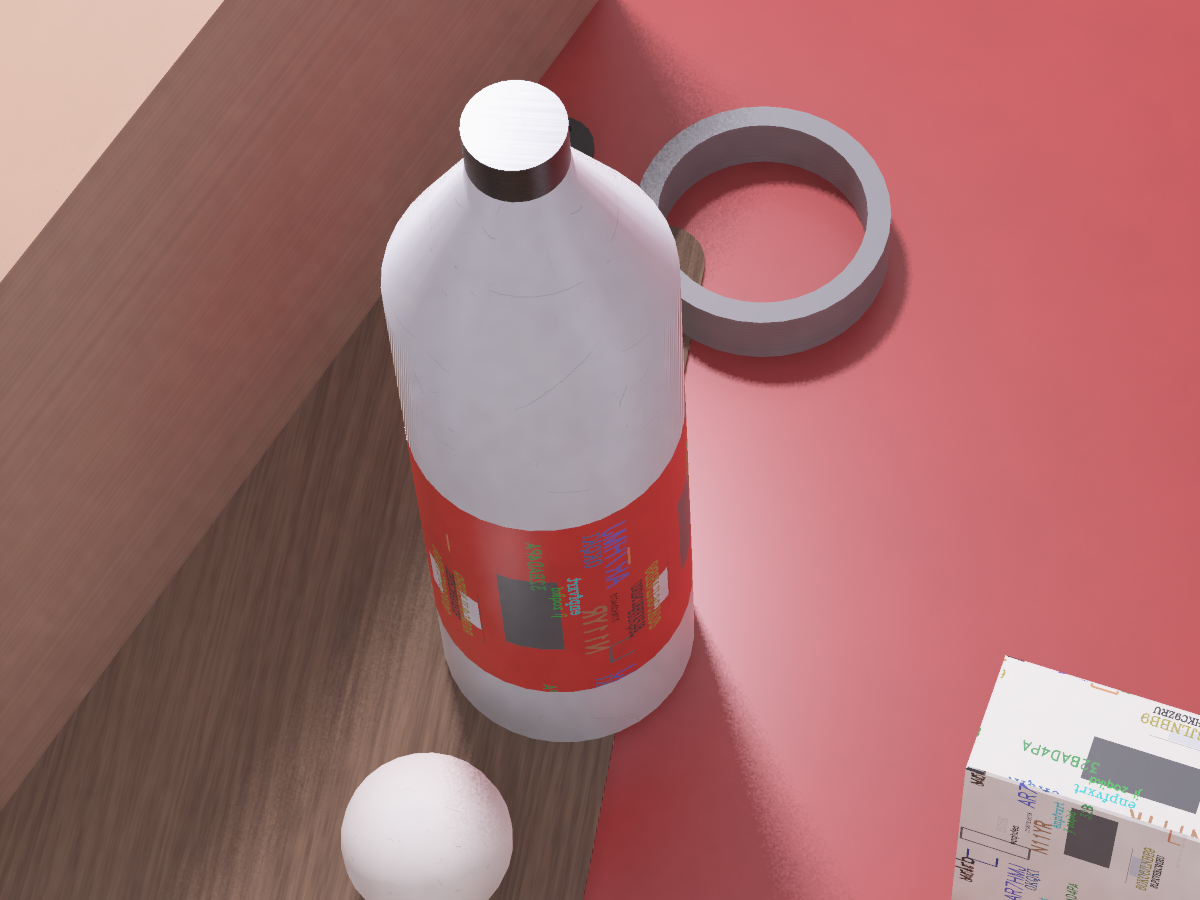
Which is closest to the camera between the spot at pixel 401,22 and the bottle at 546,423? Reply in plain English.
It looks like the bottle at 546,423 is nearer.

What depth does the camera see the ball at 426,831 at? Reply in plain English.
The ball at 426,831 sits about 1.20m away.

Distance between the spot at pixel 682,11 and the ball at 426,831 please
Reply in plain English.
About 0.38m, straight-line.

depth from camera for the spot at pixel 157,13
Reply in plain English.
It's 1.14m away.

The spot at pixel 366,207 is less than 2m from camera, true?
yes

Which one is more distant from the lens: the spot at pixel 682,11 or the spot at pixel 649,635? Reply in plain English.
The spot at pixel 682,11, it's more distant.

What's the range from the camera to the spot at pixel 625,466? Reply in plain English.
1.12m.

